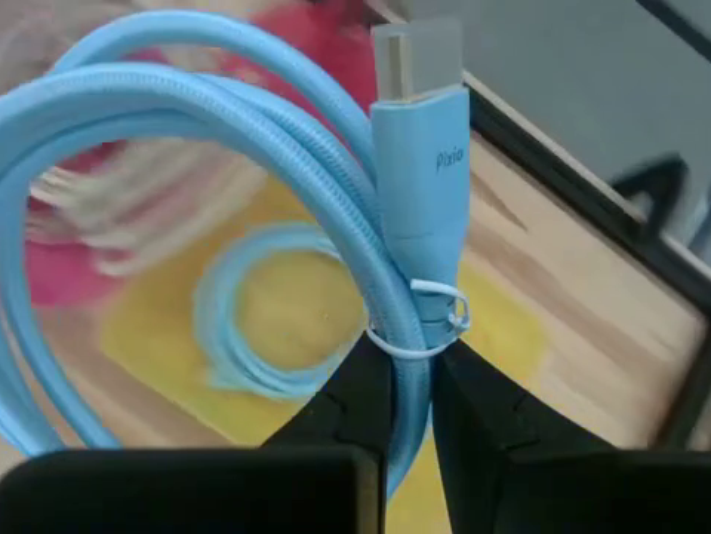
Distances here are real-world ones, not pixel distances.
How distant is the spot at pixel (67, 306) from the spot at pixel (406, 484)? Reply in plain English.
Approximately 288 mm.

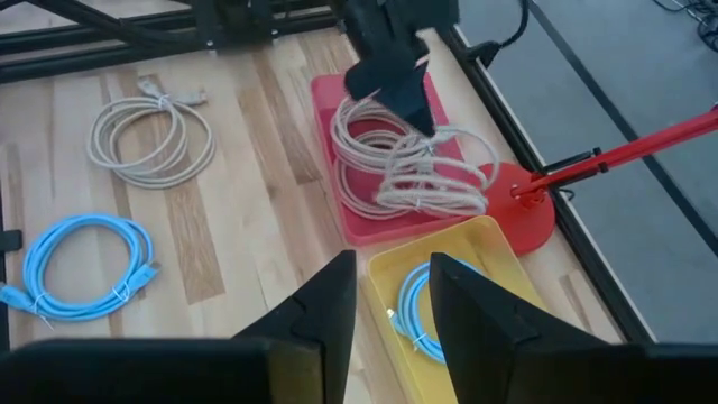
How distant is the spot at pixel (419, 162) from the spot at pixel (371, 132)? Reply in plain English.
Approximately 115 mm.

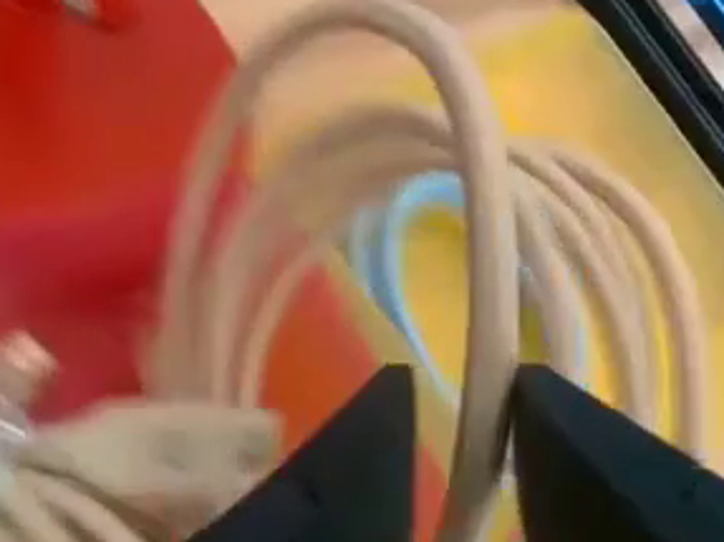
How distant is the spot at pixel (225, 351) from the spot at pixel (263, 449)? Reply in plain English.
Approximately 24 mm.

